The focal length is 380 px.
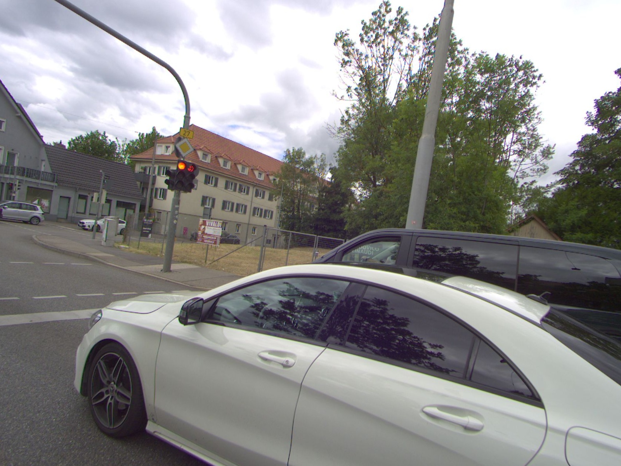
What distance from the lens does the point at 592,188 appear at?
822 inches

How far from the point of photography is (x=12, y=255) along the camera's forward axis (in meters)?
11.2

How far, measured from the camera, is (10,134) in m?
37.5

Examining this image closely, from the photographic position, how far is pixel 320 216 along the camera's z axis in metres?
44.9

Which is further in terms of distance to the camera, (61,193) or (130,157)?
(130,157)

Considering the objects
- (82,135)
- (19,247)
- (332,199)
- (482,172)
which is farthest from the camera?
(82,135)

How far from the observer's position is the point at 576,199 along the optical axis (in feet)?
67.3

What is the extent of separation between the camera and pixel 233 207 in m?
57.5

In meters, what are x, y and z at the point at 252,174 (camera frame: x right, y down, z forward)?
(-9.21, -8.93, 61.55)

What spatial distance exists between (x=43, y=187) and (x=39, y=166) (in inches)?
180

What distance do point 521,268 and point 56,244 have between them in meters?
16.4

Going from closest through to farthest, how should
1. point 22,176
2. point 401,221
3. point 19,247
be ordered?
1. point 401,221
2. point 19,247
3. point 22,176

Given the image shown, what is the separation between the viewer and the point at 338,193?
155ft

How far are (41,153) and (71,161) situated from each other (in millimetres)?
2648

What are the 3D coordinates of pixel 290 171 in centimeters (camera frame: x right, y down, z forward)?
(-220, -667, 4340)

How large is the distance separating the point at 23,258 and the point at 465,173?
13.0 metres

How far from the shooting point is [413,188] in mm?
10935

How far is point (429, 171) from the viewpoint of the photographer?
9.47 metres

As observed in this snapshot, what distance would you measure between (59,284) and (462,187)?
11.4 m

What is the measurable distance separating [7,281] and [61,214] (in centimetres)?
3613

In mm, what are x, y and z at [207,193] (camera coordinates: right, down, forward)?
(-14097, -5152, 52904)

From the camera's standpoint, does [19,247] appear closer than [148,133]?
Yes

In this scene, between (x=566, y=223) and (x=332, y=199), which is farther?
(x=332, y=199)
